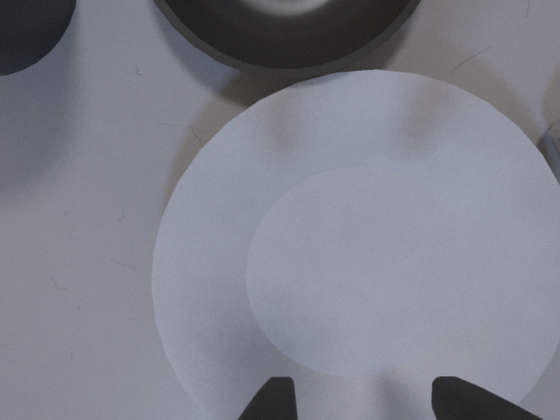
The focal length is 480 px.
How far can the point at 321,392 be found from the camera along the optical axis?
0.200 m

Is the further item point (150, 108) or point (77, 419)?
point (77, 419)

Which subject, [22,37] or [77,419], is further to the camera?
[77,419]

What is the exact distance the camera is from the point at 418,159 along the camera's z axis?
0.601ft

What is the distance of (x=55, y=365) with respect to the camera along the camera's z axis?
0.200 meters

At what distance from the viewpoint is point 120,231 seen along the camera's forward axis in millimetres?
191

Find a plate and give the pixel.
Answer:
(363, 251)

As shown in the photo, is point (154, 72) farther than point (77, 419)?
No

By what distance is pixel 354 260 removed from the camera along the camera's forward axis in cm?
19.4

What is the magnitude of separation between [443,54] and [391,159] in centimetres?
4.4

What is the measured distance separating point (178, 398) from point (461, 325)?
0.123 meters

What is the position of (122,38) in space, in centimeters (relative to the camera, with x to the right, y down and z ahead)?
(-5.8, -6.4, 17.7)

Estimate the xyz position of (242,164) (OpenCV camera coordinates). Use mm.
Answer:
(-13, -17, 174)

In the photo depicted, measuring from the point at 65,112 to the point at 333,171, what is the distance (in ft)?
0.344

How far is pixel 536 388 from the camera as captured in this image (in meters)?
0.213

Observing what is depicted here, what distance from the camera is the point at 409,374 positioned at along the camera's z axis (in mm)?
202

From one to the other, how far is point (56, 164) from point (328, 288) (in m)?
0.118

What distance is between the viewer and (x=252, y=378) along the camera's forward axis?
19.4cm
